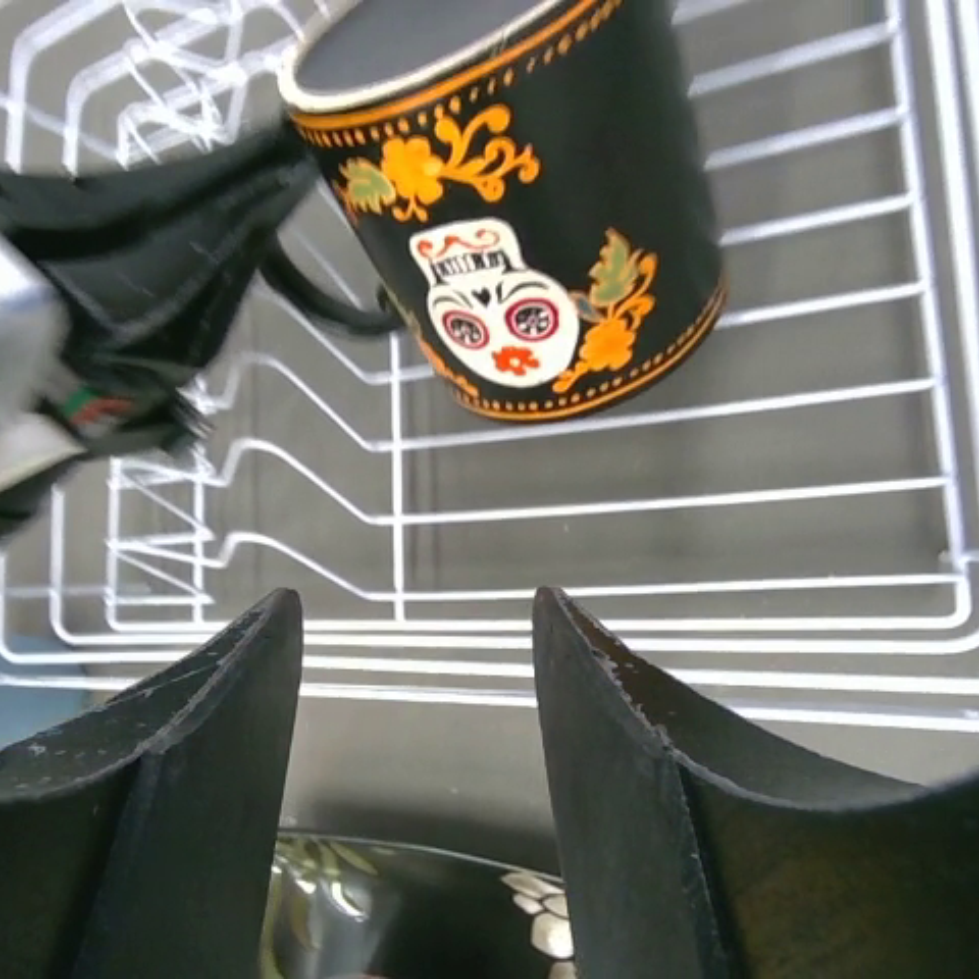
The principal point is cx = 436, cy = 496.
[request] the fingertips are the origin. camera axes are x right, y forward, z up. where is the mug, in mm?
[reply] (20, 38, 103)
